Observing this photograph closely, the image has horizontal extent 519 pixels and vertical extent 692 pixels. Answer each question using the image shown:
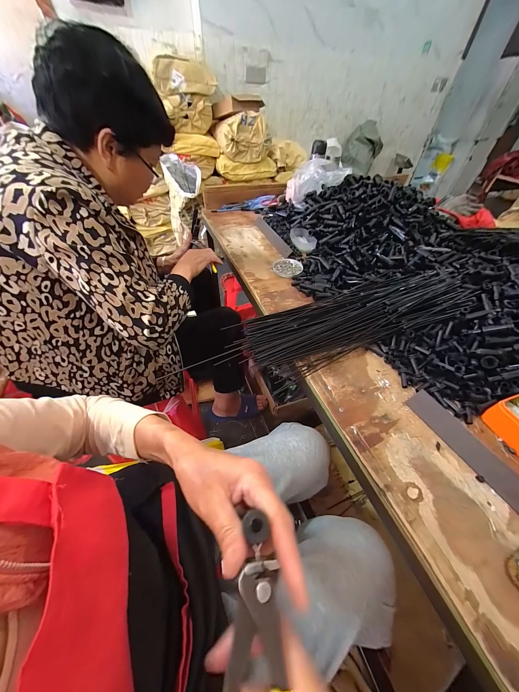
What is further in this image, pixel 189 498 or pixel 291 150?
pixel 291 150

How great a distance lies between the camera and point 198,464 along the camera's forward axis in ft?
0.733

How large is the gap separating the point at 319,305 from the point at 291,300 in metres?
0.081

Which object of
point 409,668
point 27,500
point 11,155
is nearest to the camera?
point 27,500

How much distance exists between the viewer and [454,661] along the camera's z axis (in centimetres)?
67.0

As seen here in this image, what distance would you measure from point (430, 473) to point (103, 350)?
686mm

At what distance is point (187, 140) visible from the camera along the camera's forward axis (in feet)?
5.759

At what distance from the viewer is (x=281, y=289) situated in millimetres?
665

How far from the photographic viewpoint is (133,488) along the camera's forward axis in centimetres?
39.7

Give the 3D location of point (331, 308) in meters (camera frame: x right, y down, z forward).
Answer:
(0.172, -0.089, 0.564)

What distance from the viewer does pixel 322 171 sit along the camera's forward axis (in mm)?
846

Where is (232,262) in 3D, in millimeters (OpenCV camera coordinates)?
(-89, -270, 766)

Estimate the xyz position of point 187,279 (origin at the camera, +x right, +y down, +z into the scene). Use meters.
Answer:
(-0.179, -0.165, 0.589)

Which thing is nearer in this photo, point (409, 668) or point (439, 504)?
point (439, 504)

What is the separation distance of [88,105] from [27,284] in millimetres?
341

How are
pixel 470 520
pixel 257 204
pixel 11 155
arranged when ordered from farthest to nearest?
pixel 257 204 > pixel 11 155 > pixel 470 520

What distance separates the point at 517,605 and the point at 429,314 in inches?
17.87

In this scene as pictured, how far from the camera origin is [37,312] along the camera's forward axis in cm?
48.1

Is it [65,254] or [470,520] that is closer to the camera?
[470,520]

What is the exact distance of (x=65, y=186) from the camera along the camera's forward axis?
388mm

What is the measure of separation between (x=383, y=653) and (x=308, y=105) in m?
3.122

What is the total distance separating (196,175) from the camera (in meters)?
1.769

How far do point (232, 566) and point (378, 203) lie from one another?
0.955 metres
